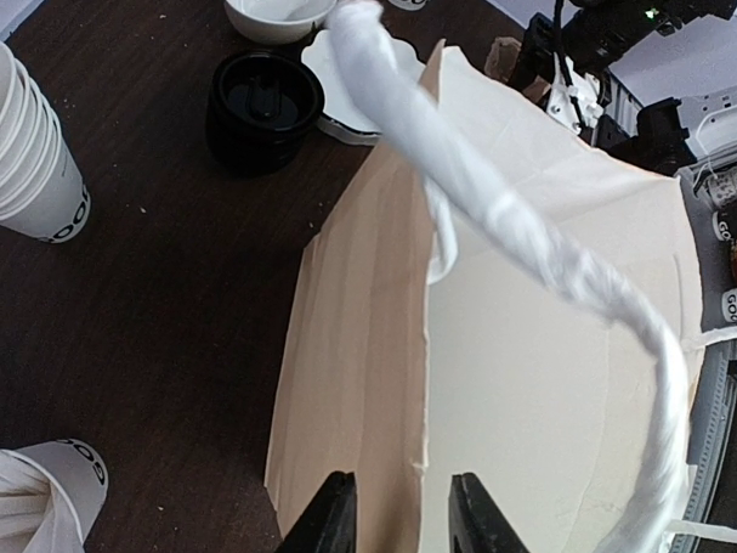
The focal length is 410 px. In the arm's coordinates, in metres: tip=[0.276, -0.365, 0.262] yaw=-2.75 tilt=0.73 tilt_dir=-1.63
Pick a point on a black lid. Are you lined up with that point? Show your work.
Black lid: pixel (261, 103)
Spot straight below the gripper: (293, 403)
Error right in the image ≈ -0.049 m
Error up in the image ≈ 0.226 m
Image right, in the arm's axes = (cos(yaw), sin(yaw)) = (cos(-2.75), sin(-2.75)) = (-0.924, -0.382)
Image up, in the arm's axes = (-sin(yaw), cos(yaw)) = (0.382, -0.924)
Move = error right * image right + error up * image up = -0.049 * (-0.924, -0.382) + 0.226 * (0.382, -0.924) = (0.132, -0.190) m
Goal = tip + move = (0.276, -0.365) + (0.132, -0.190) = (0.408, -0.555) m
Length of the move = sqrt(0.132^2 + (-0.190)^2) = 0.231 m
Lined up (within 0.02 m)? 0.231 >= 0.02, so no
